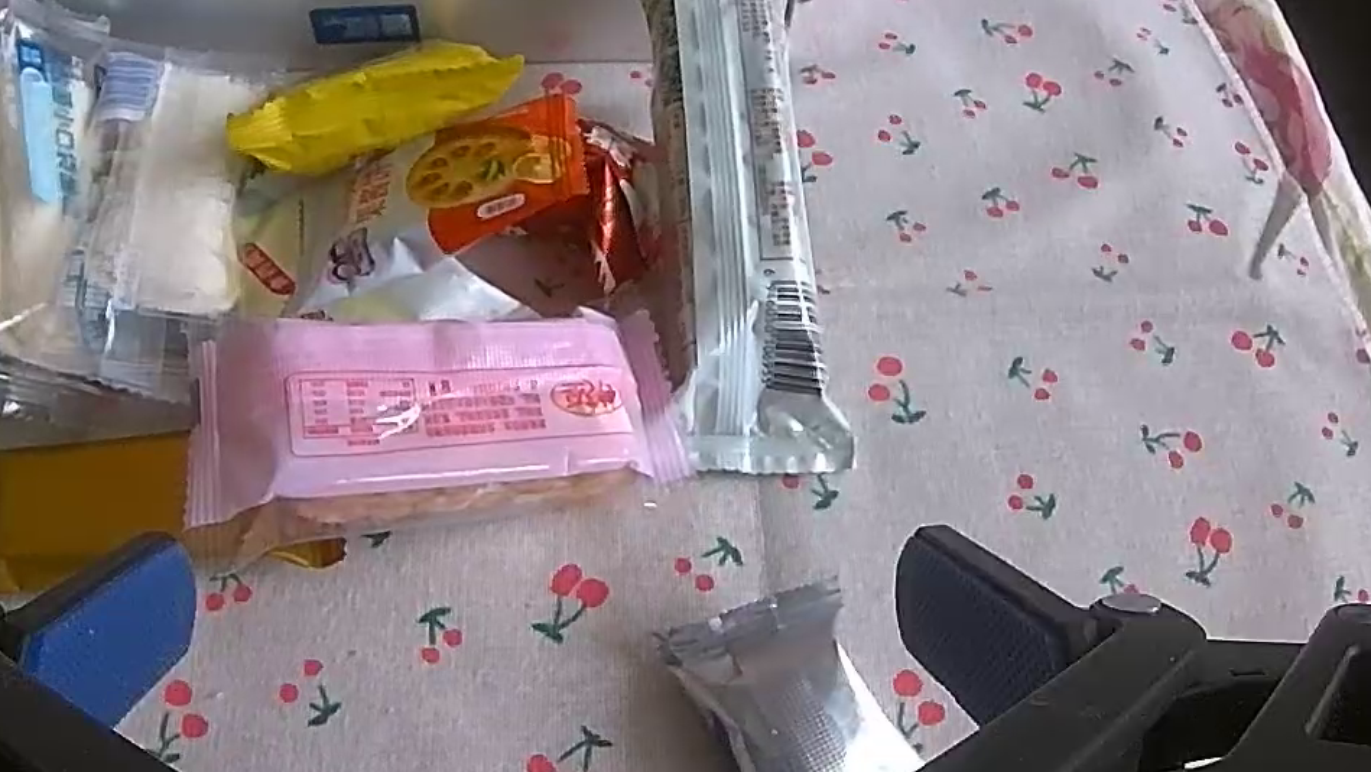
Operator: Going to the silver packet at (766, 667) after the yellow packet at (413, 91), would the gripper head left or right?
Robot: right
Operator: To make the silver packet at (766, 667)'s bounding box enclose the yellow packet at (413, 91) as well, do you extend it on the right or left side?
Robot: left
